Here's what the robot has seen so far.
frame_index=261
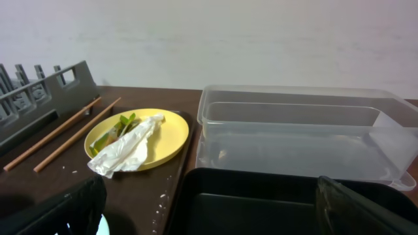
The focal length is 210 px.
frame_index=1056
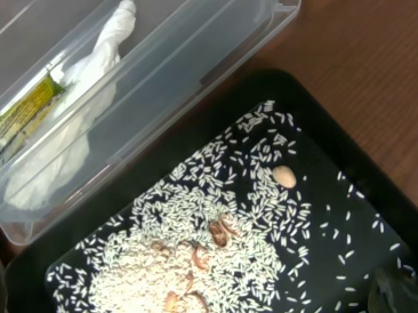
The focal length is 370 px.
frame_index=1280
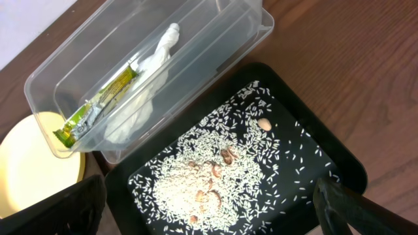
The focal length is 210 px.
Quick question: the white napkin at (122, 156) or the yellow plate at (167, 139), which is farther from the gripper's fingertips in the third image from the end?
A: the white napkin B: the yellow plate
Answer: B
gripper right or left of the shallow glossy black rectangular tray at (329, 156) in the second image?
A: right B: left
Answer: B
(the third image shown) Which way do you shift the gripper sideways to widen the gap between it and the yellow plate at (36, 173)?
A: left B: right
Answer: B
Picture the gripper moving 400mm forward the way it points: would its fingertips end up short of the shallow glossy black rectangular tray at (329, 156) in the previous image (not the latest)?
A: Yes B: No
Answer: B
